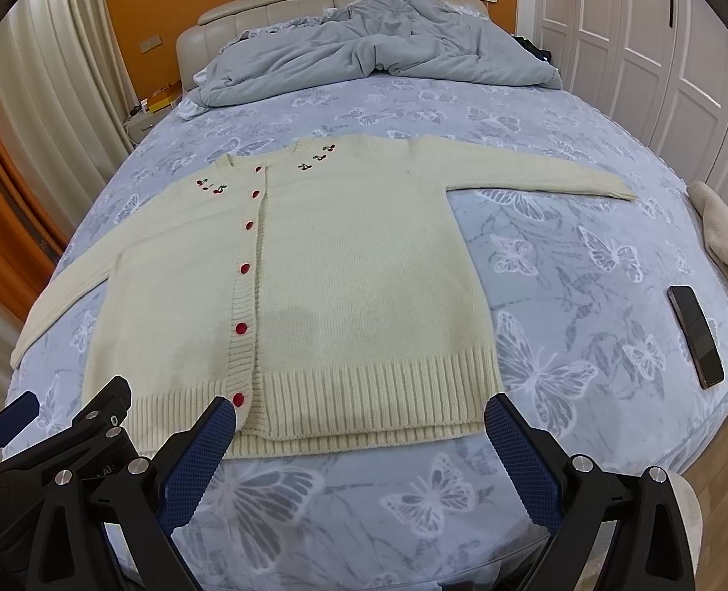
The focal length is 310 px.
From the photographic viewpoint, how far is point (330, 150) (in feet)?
1.716

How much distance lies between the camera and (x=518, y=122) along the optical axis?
24.26 inches

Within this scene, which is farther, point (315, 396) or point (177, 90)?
point (177, 90)

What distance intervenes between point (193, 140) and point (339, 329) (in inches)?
29.76

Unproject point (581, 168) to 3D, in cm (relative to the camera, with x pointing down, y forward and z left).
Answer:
(-26.5, 48.0, -43.9)

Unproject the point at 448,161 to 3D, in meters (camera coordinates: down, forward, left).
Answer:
(-0.229, 0.481, -0.142)

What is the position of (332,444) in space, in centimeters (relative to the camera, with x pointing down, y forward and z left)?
(12.2, 23.5, 2.6)

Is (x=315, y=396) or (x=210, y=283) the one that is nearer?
(x=315, y=396)

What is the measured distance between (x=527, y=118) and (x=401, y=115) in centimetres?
34.3

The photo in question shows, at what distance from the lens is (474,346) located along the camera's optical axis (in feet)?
0.870

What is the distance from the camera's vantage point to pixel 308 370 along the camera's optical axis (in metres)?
0.270

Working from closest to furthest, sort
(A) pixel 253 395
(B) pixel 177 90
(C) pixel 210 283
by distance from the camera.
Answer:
(A) pixel 253 395, (C) pixel 210 283, (B) pixel 177 90

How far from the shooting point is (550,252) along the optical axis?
345mm

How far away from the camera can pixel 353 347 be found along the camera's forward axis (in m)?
0.282

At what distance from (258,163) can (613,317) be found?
61.3 centimetres

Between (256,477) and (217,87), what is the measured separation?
1.146m

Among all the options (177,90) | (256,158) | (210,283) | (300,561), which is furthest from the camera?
(177,90)

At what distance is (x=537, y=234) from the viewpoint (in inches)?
14.38

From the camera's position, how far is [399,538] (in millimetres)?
187

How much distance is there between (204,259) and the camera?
0.366 meters

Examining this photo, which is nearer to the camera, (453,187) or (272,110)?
(453,187)

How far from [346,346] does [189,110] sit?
1.074 m

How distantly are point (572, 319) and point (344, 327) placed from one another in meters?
0.248
